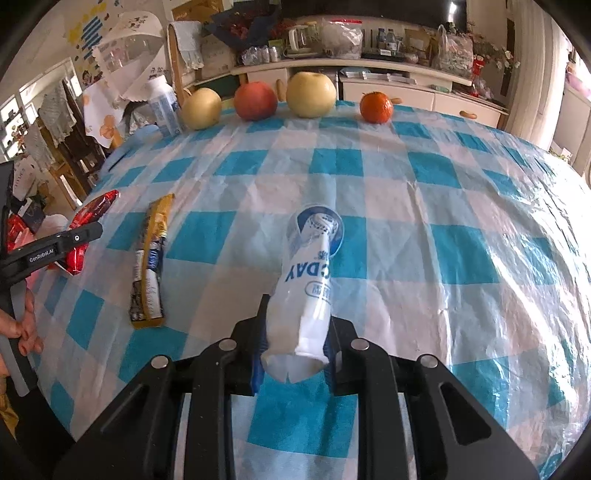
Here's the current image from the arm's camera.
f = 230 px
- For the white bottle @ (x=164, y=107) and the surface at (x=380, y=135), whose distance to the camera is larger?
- The white bottle @ (x=164, y=107) lies farther out.
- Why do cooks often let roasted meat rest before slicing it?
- Resting helps the meat hold on to its juices when it is cut.
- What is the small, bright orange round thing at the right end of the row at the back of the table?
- A mandarin or similar citrus fruit
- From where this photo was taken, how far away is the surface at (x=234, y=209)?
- It's 20.1 cm away.
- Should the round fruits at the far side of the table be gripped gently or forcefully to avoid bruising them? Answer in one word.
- Gently
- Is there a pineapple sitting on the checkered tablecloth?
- No, there isn't.
